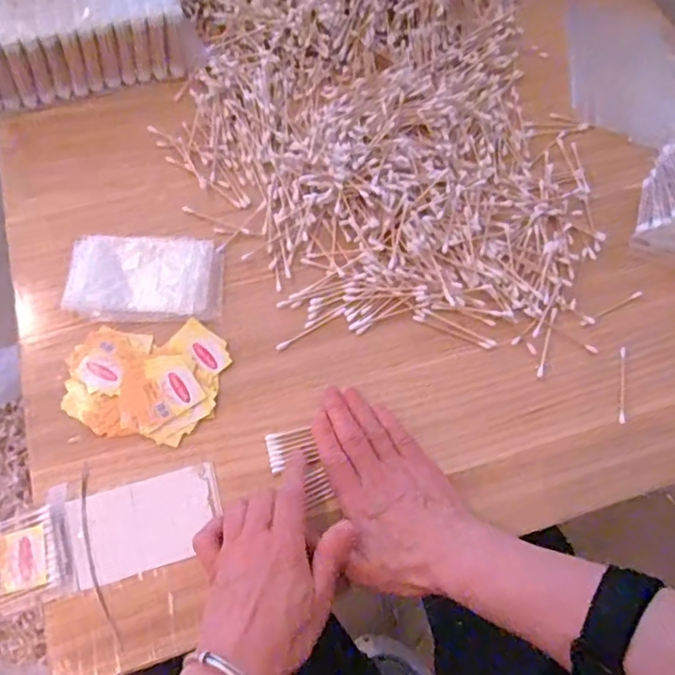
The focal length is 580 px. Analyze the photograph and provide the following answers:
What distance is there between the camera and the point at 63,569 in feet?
1.30

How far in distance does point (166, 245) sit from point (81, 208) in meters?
0.10

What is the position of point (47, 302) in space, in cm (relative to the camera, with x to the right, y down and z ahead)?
(-24.0, -2.9, 47.8)

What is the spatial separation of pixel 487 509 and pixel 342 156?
327 millimetres

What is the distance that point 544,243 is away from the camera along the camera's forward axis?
1.722 feet

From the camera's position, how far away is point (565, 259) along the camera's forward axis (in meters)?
0.52

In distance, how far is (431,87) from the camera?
588mm

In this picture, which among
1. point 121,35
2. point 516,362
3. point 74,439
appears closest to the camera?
point 74,439

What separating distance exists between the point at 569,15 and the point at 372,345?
0.47 meters

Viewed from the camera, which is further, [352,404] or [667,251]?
[667,251]

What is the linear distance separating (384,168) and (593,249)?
0.21m

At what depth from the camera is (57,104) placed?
1.876ft

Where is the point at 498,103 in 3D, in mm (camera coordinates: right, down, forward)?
(164, -237, 587)

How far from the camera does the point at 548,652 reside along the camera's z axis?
326 mm

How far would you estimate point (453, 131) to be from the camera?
56.8 centimetres

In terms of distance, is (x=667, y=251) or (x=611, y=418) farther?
(x=667, y=251)

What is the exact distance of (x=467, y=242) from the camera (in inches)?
20.24

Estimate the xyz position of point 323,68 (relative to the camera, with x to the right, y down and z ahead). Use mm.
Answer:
(-14, -278, 597)

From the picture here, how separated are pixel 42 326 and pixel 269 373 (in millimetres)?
188

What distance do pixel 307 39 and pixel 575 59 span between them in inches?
11.57

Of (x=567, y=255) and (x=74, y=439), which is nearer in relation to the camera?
(x=74, y=439)

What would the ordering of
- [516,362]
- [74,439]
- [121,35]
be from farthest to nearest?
[121,35]
[516,362]
[74,439]

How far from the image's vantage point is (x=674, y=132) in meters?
0.58
